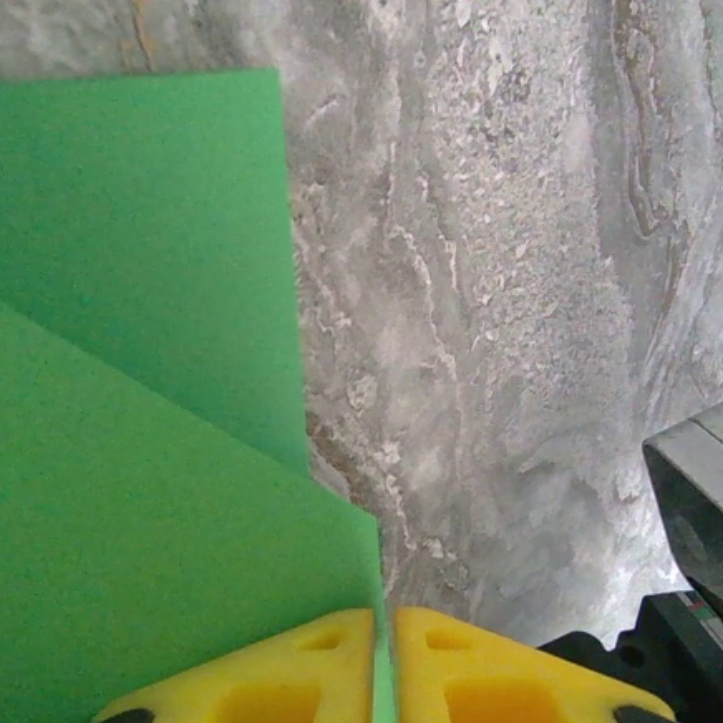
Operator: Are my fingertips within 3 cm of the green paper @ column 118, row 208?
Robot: No.
